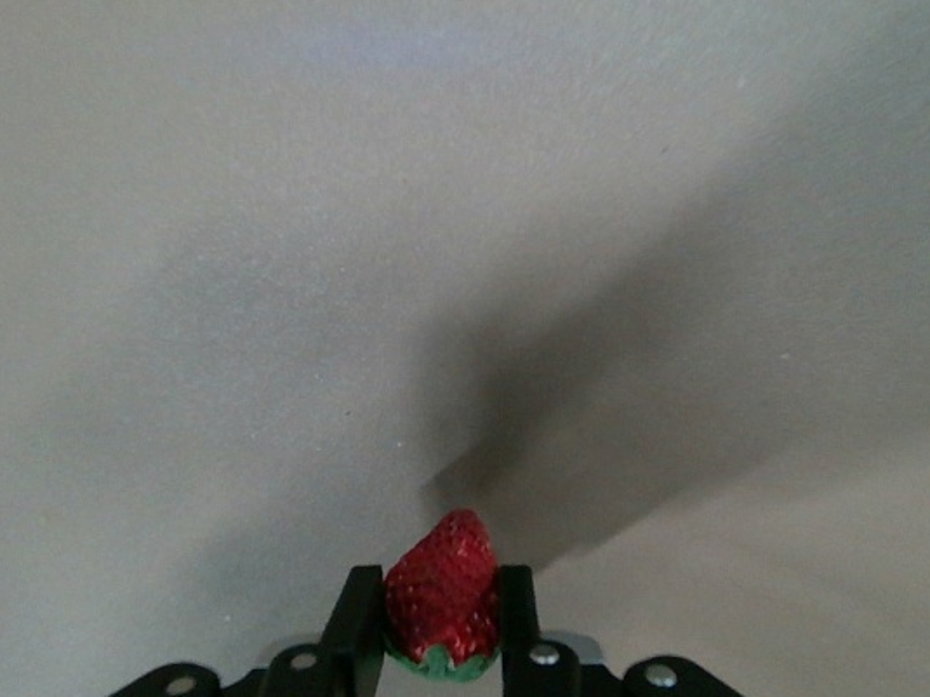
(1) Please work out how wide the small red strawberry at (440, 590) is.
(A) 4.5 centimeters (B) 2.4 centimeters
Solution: (B) 2.4 centimeters
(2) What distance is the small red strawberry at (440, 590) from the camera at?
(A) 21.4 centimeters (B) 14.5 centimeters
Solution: (B) 14.5 centimeters
